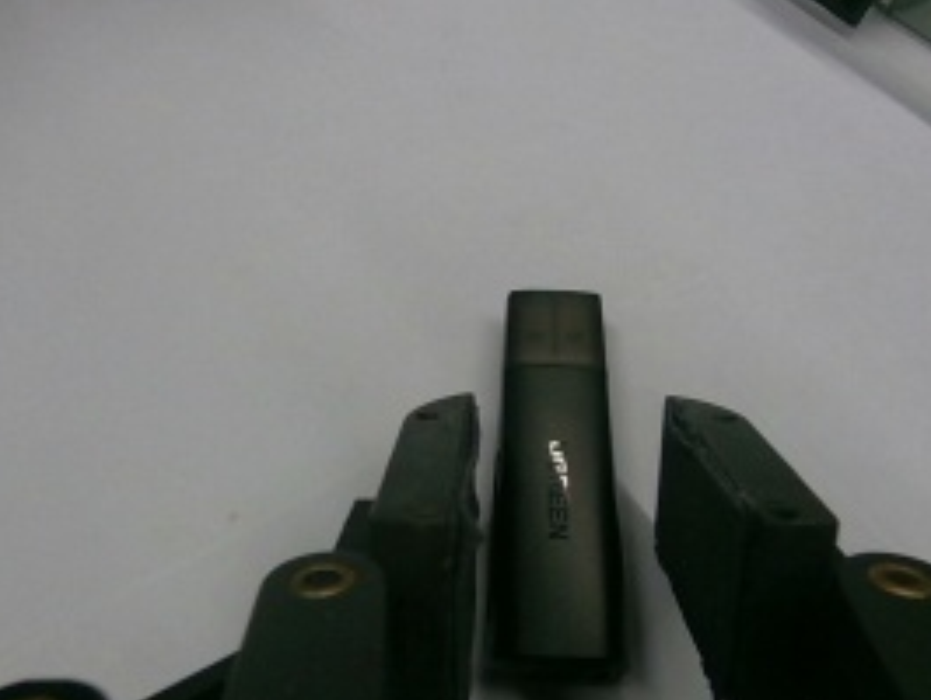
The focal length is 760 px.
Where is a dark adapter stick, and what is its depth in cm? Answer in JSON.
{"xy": [554, 635], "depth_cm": 9.6}
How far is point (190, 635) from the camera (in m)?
0.105
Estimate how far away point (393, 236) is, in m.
0.143
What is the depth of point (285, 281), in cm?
13.8
